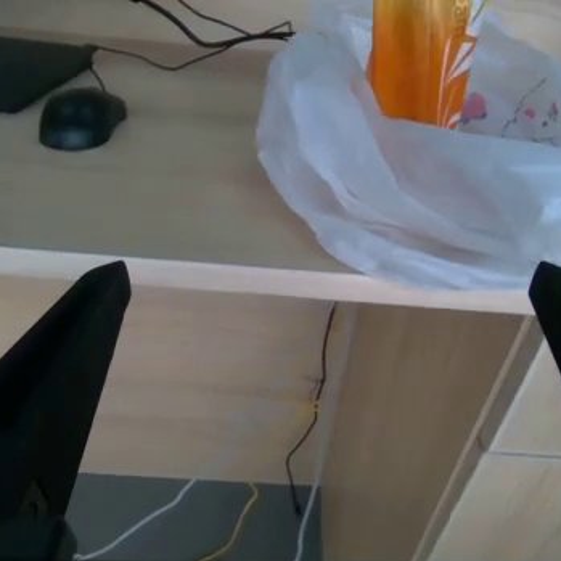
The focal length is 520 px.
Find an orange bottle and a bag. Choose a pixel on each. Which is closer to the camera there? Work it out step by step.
Orange bottle: pixel (418, 66), depth ≈ 28.2 cm
Bag: pixel (441, 208), depth ≈ 24.9 cm
Comparison: 24.9 < 28.2
Answer: bag
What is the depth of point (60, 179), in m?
0.356
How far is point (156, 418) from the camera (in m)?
1.090
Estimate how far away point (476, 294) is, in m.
0.283
